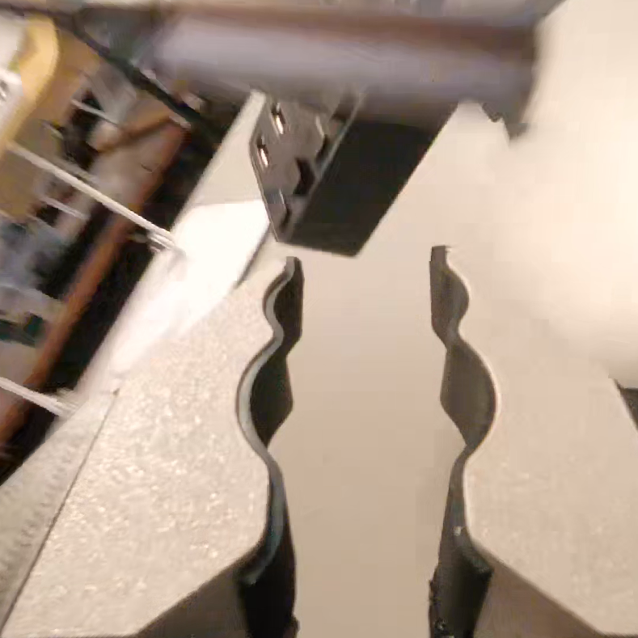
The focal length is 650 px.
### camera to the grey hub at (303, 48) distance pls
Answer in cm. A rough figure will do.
It's roughly 12 centimeters from the lens.

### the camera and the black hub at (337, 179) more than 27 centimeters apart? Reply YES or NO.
NO.

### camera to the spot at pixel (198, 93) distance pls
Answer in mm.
Roughly 1852 millimeters.

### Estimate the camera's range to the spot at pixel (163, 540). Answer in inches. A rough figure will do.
About 3 inches.

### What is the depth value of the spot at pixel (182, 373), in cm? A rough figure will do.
10 centimeters, roughly.

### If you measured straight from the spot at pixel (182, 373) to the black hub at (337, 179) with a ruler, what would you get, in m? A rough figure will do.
About 0.08 meters, straight-line.

